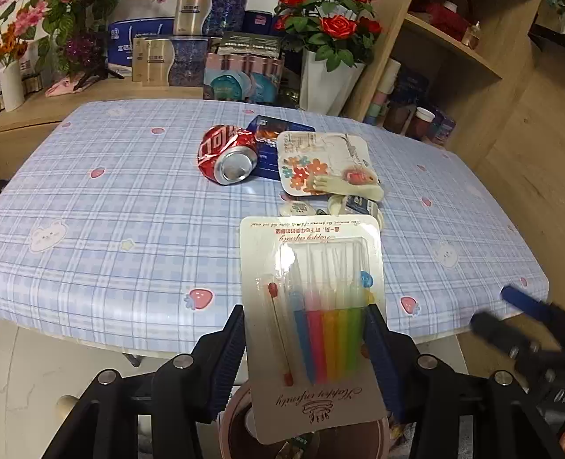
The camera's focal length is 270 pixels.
1. So how far away from us is point <83, 344> in this picture? Report lengths in cm.
23 cm.
2. distance from camera to point <384, 30>? Report lengths in cm.
53 cm.
3. Range to point <336, 401>? Report lengths in cm.
11 cm.
4. Give me the depth of point <145, 92>. Report lengths in cm.
67 cm.
